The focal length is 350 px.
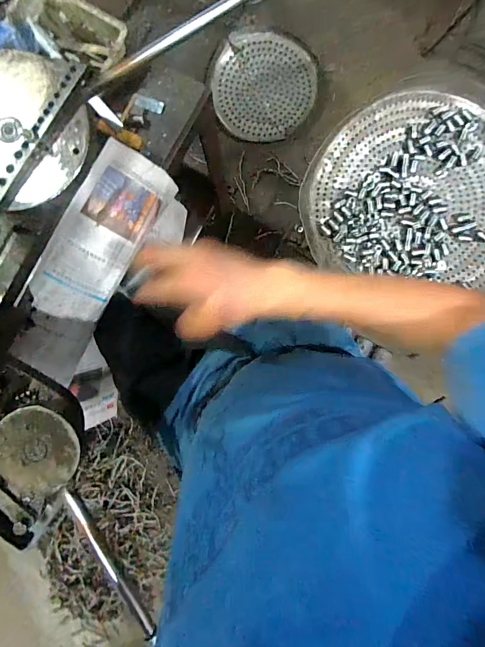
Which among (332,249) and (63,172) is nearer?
(63,172)

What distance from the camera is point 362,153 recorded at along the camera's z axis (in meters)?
0.58

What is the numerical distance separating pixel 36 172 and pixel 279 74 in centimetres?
112.4

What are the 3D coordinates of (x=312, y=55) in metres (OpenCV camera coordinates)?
(0.248, -0.955, 1.182)

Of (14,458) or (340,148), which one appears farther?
(340,148)

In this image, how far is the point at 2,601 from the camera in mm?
1500

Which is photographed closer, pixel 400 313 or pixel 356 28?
pixel 400 313

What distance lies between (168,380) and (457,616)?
48.2 cm

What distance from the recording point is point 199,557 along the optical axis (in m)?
0.28

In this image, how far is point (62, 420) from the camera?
0.40 meters

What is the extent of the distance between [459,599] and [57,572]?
4.825 feet

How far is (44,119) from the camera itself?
1.258 ft

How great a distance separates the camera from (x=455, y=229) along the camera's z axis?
59.5cm

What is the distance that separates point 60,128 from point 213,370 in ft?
1.24

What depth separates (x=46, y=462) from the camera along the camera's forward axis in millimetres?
406

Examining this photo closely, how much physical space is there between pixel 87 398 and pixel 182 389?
303 mm

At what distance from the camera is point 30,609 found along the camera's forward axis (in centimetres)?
152.5

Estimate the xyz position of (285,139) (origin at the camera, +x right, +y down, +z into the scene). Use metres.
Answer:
(0.155, -0.673, 1.228)

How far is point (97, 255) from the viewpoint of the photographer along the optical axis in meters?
0.52

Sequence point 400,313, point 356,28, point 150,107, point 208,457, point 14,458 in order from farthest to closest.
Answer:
point 356,28 → point 150,107 → point 14,458 → point 208,457 → point 400,313

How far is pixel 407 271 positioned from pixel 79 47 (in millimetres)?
634

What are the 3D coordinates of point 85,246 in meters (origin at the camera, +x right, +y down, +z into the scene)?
(-0.239, -0.118, 0.515)

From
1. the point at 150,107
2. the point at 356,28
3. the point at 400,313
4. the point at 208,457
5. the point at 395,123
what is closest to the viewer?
the point at 400,313
